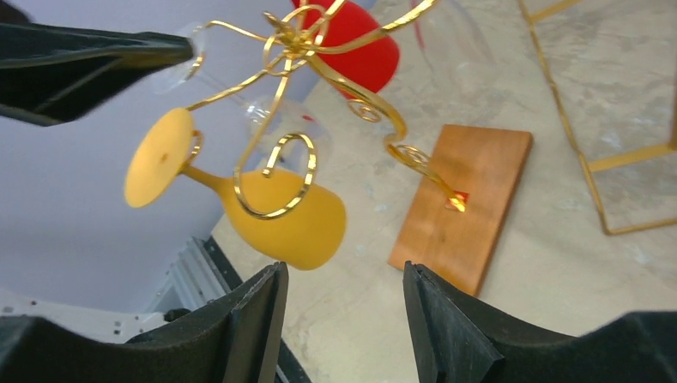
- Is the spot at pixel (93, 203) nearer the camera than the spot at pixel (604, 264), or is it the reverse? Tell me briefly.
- The spot at pixel (604, 264), by the look of it.
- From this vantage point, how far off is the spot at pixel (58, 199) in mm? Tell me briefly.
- Depth: 626 millimetres.
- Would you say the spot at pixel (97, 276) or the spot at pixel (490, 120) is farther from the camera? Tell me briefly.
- The spot at pixel (97, 276) is further away.
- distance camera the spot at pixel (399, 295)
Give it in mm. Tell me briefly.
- Approximately 480 millimetres.
